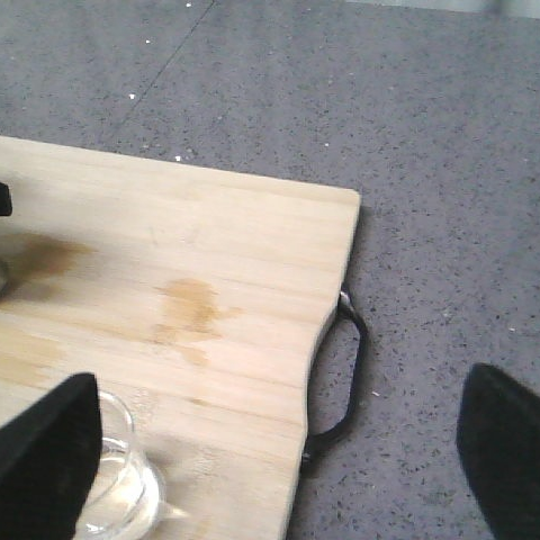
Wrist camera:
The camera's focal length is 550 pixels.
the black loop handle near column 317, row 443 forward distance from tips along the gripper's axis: 0.121 m.
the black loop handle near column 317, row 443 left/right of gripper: Right.
